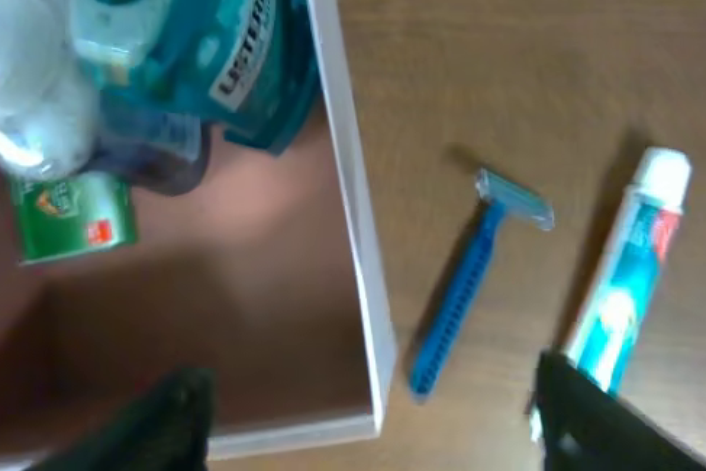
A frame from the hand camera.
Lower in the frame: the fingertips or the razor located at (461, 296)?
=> the fingertips
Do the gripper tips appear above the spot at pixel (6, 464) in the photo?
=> yes
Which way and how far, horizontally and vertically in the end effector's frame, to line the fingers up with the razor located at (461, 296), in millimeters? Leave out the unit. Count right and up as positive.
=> (+48, -65)
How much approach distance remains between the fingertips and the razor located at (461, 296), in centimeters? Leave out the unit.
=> 12.3
